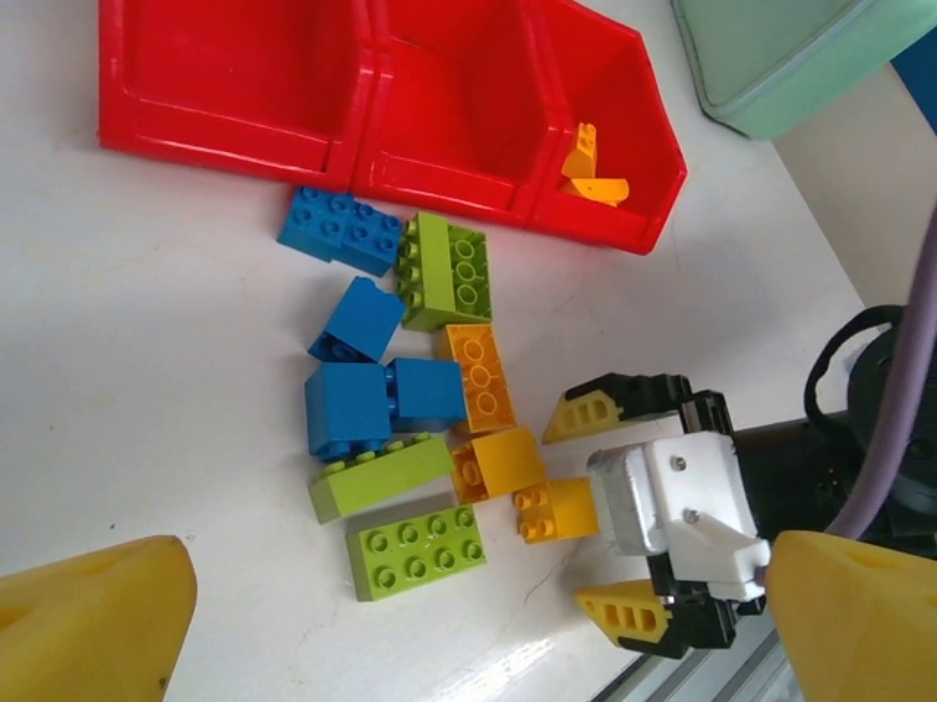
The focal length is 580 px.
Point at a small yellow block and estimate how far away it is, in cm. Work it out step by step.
Pixel: (558, 508)
Endpoints: (551, 482), (560, 538)
Span in the image = sqrt((560 - 551)**2 + (538 - 482)**2) = 57 px
Actual span ~ 3.0 cm
Distance = focal length * actual span / span in the image = 580 * 3.0 / 57 = 30.5 cm
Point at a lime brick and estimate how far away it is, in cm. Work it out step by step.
Pixel: (398, 556)
Endpoints: (352, 570), (479, 536)
Span in the image = sqrt((479 - 352)**2 + (570 - 536)**2) = 131 px
Actual span ~ 6.5 cm
Distance = focal length * actual span / span in the image = 580 * 6.5 / 131 = 28.8 cm
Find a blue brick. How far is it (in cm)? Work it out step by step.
Pixel: (359, 329)
Endpoints: (334, 313), (387, 346)
Span in the image = sqrt((387 - 334)**2 + (346 - 313)**2) = 62 px
Actual span ~ 3.1 cm
Distance = focal length * actual span / span in the image = 580 * 3.1 / 62 = 29.0 cm
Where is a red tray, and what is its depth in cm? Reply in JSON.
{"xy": [425, 103], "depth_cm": 41.5}
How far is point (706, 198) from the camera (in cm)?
57.6
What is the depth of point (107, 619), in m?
0.074
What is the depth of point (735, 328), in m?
0.519
